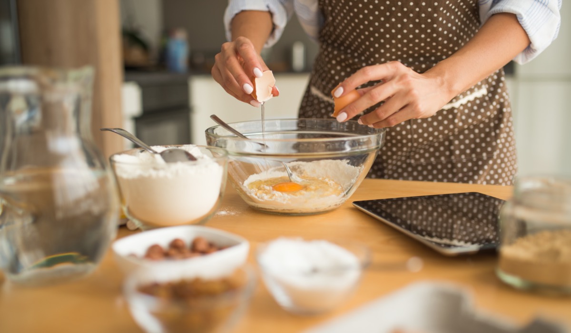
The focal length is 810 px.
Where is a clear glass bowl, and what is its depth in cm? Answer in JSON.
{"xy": [303, 154], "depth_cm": 105.1}
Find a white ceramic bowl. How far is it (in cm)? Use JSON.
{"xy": [182, 267], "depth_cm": 77.2}
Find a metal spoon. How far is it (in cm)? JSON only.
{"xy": [163, 153], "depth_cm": 99.6}
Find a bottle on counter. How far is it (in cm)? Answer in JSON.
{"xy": [177, 51], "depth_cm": 334.5}
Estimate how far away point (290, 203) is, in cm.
105.1
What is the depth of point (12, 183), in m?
0.840
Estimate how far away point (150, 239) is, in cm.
88.0
